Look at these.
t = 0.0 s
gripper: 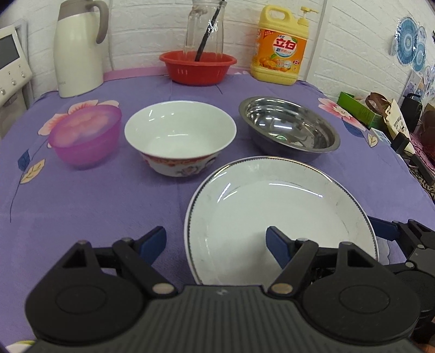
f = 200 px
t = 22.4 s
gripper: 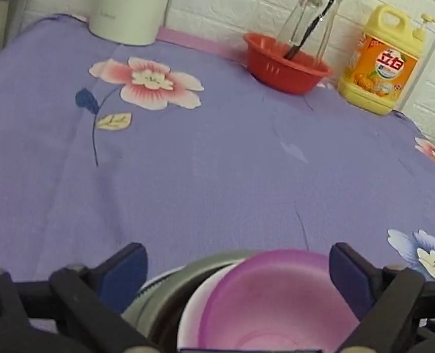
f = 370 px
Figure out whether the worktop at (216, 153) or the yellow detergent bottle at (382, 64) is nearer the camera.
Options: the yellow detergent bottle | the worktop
the worktop
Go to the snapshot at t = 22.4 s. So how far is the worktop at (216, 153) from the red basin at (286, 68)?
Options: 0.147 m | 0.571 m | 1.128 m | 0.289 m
0.289 m
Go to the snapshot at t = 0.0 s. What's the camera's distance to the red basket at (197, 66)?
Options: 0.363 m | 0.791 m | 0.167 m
0.363 m
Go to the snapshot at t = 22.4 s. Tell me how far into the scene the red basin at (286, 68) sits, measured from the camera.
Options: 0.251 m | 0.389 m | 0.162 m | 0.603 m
0.603 m
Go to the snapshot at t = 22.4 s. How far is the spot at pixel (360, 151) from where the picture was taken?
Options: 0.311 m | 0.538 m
0.538 m
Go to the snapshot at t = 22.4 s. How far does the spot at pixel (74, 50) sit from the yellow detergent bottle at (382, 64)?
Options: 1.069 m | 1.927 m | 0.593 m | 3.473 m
0.593 m
